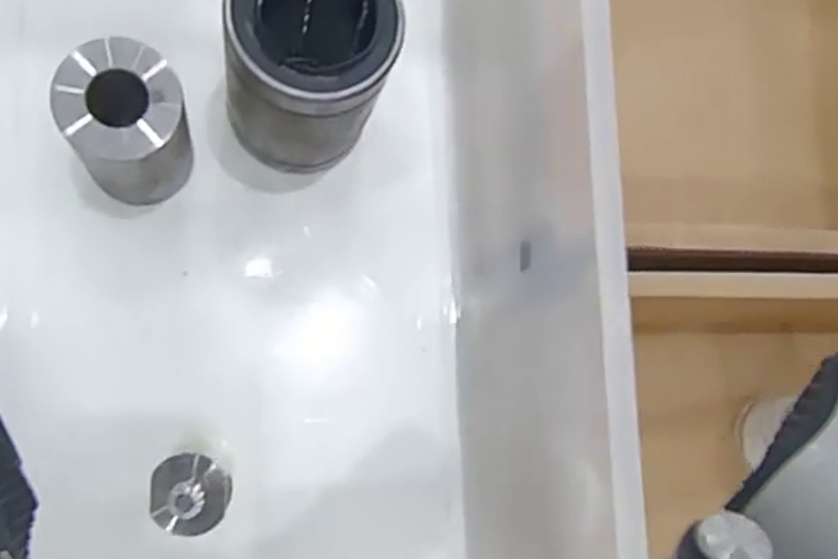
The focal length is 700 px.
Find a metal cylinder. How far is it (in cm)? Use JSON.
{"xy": [308, 10], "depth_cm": 21.9}
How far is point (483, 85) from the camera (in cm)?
26.2
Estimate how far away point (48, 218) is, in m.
0.249
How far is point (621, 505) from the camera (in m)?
0.178
